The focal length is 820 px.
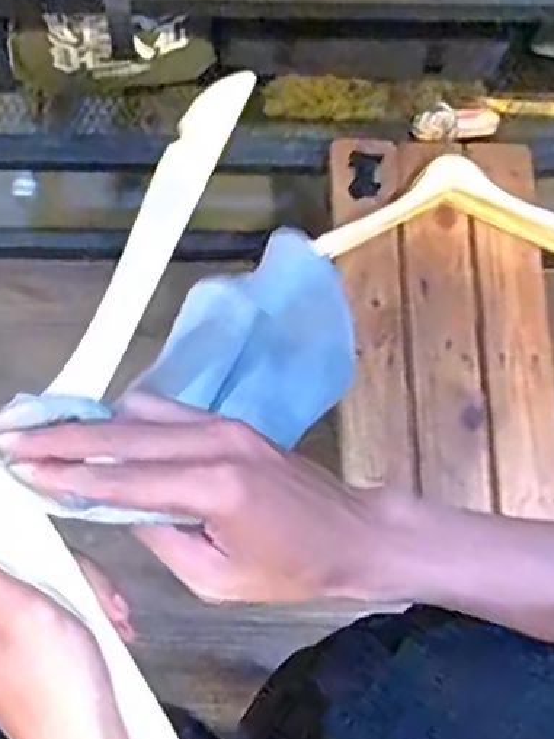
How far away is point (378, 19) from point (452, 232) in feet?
0.993

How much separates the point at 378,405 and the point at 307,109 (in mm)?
454

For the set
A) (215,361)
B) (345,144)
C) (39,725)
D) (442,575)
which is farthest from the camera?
(345,144)

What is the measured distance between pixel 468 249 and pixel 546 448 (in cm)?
27.9

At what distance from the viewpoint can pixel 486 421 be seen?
1081mm

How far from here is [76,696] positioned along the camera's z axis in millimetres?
314

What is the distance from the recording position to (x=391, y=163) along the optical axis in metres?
1.186

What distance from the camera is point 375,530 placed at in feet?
1.217

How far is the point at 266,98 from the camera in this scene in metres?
1.203

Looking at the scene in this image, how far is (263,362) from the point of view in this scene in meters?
0.487

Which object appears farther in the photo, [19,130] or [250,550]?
[19,130]

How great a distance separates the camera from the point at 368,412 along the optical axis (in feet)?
3.470

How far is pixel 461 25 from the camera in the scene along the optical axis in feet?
3.302

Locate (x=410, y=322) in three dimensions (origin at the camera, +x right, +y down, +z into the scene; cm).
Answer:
(16.9, -5.9, 110.3)

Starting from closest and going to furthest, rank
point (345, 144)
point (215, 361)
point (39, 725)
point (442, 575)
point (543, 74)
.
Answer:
point (39, 725)
point (442, 575)
point (215, 361)
point (345, 144)
point (543, 74)

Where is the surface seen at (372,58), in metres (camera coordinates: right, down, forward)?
(0.126, -0.425, 1.179)

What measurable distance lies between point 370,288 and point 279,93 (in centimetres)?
32.6

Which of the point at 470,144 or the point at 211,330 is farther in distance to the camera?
the point at 470,144

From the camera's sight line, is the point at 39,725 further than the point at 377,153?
No

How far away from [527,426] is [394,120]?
0.479 m

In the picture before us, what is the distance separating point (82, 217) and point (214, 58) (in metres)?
0.488

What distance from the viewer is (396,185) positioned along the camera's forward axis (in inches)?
46.38

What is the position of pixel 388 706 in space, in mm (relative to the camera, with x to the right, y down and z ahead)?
(61, 186, 458)
